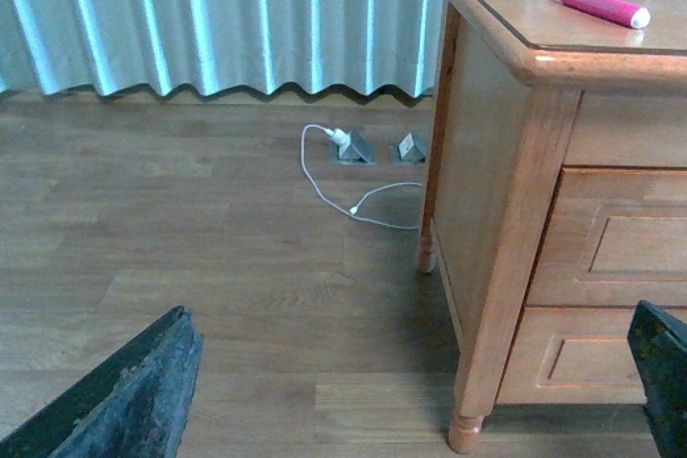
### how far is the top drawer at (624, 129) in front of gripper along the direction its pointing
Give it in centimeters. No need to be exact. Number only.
30

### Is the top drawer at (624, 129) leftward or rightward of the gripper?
right

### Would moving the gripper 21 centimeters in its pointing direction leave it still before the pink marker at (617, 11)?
Yes.

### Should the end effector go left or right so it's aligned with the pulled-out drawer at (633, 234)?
right

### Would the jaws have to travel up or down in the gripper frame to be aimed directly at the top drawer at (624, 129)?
down

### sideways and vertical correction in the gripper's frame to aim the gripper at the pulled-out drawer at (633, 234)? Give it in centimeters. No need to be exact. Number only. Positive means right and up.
(23, -17)

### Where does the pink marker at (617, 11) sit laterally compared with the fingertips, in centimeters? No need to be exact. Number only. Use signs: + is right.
20

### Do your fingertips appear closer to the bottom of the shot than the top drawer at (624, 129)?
Yes.

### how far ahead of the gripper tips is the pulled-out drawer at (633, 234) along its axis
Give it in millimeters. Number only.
312

